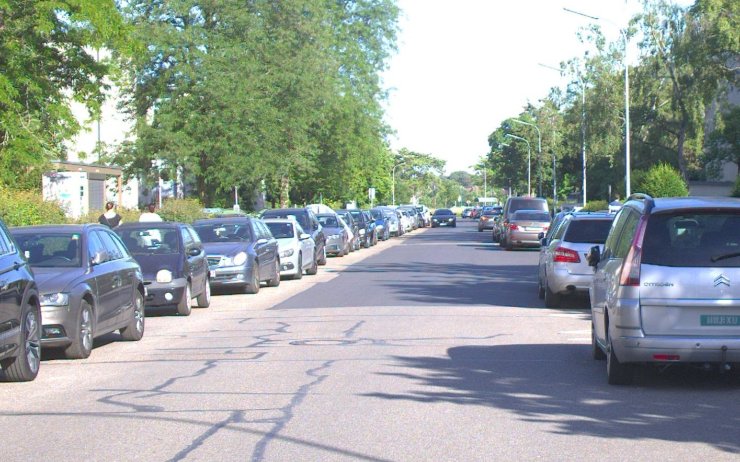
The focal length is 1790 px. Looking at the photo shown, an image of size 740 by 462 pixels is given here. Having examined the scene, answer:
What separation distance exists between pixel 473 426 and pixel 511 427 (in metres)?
0.27

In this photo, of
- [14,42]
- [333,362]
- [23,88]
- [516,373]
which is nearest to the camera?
[516,373]

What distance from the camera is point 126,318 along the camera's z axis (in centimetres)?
2037

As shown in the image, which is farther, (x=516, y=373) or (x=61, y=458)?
(x=516, y=373)

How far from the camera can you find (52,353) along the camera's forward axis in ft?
54.8

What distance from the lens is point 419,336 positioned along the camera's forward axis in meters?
21.3

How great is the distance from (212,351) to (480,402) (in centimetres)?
602

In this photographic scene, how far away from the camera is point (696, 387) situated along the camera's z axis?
15.3 m

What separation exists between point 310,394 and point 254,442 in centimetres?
305

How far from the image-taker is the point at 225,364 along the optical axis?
17843 millimetres

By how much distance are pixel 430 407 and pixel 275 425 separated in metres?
1.51

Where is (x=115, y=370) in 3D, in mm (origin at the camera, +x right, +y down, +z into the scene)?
(-2448, 1338, 17308)

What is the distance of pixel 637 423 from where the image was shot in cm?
1261

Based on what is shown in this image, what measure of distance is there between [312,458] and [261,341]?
33.5ft

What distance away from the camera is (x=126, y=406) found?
13.8 metres

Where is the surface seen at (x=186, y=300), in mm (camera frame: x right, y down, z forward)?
(-2765, 1040, 27179)

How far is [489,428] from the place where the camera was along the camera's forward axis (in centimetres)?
1220

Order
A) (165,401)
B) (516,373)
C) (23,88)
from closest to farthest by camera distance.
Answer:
(165,401) → (516,373) → (23,88)

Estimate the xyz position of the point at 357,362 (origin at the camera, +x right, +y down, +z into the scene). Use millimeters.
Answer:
(-119, 1286, 17578)

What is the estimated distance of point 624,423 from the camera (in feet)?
41.4

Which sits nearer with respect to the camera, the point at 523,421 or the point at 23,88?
the point at 523,421

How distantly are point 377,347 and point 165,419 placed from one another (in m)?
6.90

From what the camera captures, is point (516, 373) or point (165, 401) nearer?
point (165, 401)
